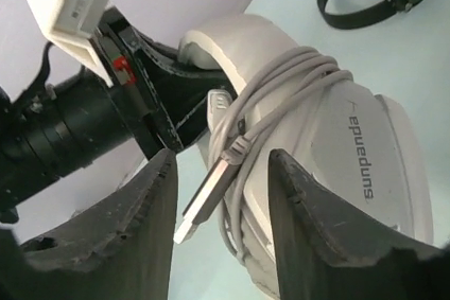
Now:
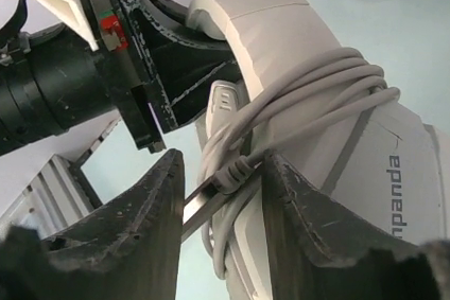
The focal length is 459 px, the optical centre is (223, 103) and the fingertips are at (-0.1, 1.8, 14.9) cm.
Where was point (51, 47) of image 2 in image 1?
[72, 92]
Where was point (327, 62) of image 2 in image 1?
[291, 57]
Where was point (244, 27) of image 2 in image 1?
[226, 44]
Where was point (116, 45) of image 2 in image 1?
[126, 79]
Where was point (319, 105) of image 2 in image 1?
[291, 89]
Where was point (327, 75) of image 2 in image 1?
[292, 66]
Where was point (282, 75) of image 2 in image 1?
[259, 70]
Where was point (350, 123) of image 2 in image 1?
[316, 98]
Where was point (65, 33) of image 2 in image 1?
[82, 80]
